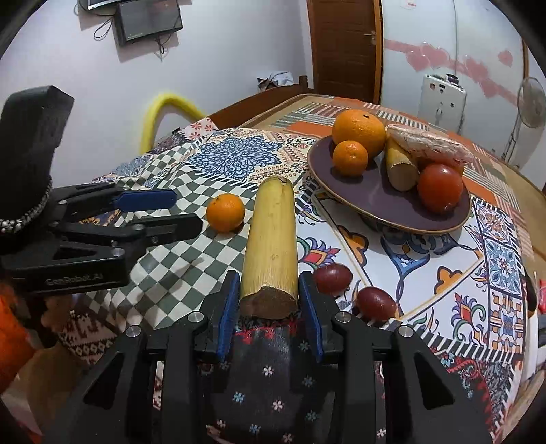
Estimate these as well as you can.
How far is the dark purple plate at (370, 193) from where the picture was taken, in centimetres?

It's roughly 19.0 cm from the lens.

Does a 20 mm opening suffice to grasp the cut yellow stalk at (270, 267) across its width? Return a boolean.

false

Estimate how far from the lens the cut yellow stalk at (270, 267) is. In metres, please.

About 0.114 m from the camera.

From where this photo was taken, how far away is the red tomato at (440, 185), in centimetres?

Depth: 13.8 cm.

